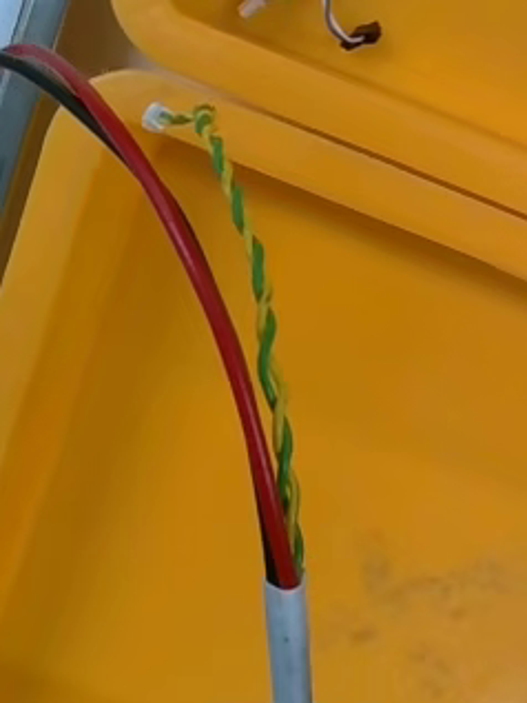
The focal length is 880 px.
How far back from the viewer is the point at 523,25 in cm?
28.6

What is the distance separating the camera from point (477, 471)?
33.0 centimetres

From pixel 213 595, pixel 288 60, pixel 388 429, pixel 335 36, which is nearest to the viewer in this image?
pixel 288 60

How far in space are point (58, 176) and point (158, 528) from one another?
0.512 feet

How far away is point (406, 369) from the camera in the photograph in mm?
322

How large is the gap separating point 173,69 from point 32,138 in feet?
0.29

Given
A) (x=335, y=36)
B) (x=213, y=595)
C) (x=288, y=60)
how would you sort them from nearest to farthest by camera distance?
(x=288, y=60) < (x=335, y=36) < (x=213, y=595)

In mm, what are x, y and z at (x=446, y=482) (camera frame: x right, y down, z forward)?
(70, 49, 332)

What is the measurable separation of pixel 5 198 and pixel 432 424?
171 millimetres

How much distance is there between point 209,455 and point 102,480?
0.141 feet

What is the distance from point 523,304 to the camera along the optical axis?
31.2 cm

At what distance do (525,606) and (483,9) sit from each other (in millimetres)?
224

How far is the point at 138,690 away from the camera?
1.207ft

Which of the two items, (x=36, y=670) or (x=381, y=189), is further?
(x=36, y=670)

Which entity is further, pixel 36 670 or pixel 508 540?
pixel 36 670

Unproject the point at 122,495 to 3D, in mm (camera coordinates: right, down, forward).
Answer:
(-54, 56, 345)

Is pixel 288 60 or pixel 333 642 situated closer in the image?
pixel 288 60

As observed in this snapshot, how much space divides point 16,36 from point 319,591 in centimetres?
23.3

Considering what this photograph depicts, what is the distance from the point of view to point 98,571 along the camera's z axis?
0.35m

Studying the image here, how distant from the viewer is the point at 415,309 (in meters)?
0.32

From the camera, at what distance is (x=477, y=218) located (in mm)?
242

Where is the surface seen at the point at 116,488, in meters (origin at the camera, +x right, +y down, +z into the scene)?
(-0.057, 0.053, 0.345)

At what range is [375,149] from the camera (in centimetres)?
24.0
